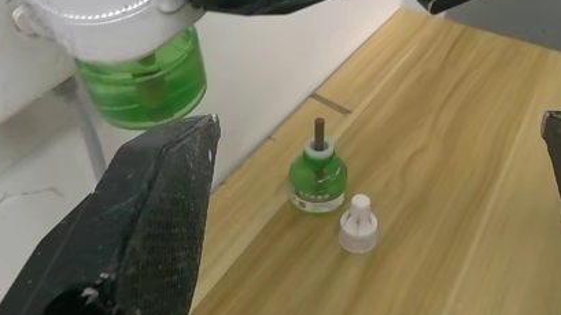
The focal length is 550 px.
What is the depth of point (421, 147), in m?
0.47
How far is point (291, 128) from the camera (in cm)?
48.6
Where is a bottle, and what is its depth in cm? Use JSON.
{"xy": [318, 173], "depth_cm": 39.1}
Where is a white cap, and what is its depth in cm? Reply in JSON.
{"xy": [358, 225], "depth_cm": 37.2}
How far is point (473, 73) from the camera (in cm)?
57.2
